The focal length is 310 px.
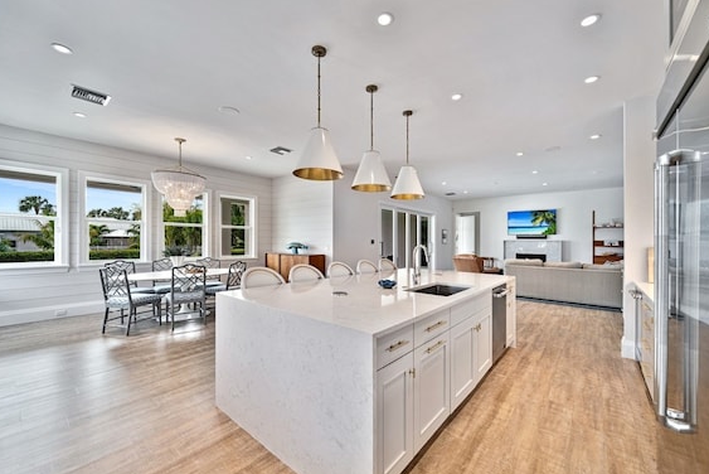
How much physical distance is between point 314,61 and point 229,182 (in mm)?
4862

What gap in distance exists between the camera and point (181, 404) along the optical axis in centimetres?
241

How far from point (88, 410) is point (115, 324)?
106 inches

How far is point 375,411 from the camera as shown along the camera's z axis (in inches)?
54.4

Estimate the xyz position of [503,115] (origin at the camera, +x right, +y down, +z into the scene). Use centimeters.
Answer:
(190, -155, 403)

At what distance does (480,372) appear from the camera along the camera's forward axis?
8.65ft

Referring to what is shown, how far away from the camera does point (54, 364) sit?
3087 millimetres

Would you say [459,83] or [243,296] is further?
[459,83]

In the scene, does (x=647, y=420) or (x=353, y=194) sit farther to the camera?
(x=353, y=194)

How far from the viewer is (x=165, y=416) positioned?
224cm

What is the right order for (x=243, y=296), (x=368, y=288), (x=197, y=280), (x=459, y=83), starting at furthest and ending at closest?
(x=197, y=280), (x=459, y=83), (x=368, y=288), (x=243, y=296)

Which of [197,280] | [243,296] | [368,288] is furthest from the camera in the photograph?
[197,280]

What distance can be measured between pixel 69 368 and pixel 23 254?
2.85 metres

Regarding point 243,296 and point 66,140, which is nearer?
point 243,296

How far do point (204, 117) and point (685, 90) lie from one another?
4.44 metres

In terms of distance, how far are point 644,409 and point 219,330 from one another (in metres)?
3.29

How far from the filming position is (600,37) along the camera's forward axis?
8.13ft

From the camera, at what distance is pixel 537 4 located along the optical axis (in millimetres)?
2144

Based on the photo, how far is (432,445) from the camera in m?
1.93

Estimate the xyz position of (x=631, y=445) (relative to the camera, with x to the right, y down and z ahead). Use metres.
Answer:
(1.76, 1.33, 1.96)

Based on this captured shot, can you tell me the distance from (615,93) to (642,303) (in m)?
2.24

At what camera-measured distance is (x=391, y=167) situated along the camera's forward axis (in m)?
6.85

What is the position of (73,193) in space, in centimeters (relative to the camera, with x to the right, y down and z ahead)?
(-453, -69, 496)
